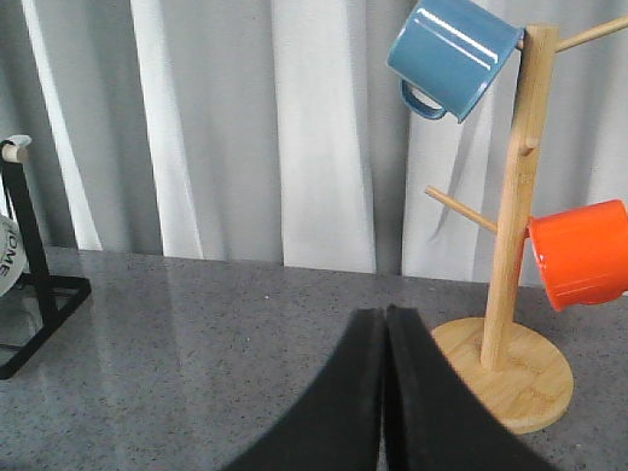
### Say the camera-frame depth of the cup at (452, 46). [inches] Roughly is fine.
Depth: 15 inches.

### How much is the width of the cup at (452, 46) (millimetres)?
Maybe 67 millimetres.

